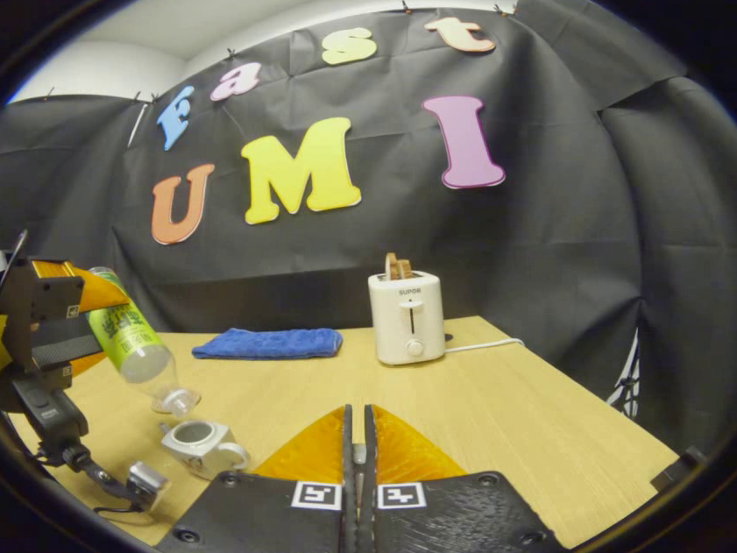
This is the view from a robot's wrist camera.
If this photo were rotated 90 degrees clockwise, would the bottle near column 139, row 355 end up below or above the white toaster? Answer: Above.
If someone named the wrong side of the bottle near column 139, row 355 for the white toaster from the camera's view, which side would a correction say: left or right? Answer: Right.
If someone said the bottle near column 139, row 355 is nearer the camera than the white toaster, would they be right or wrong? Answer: Right.
